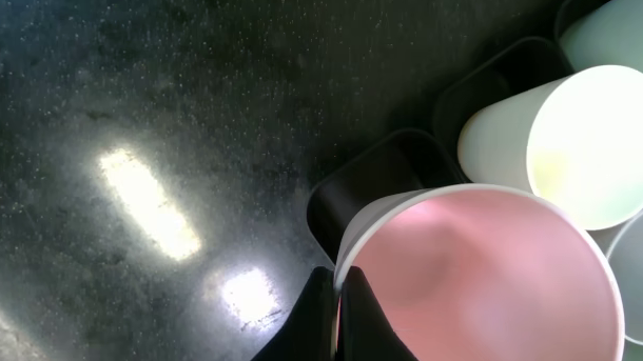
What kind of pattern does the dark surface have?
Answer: Fine, light speckles
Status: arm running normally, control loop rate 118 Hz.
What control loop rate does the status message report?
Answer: 118 Hz
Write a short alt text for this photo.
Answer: A pink cup beside a black gripper, with other pale cups and black holders on a dark, shiny surface.
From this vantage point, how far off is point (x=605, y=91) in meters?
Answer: 0.166
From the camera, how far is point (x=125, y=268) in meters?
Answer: 0.214
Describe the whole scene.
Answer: A dark, glossy surface fills most of the view, with bright light reflected on its left side. On the right are several pale cups and some black holders with rounded corners. A black gripper reaches in from the bottom edge, its tips at the rim of a pink cup.
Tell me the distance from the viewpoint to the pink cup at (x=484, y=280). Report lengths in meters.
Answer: 0.135
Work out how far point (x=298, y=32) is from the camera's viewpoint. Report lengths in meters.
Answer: 0.219
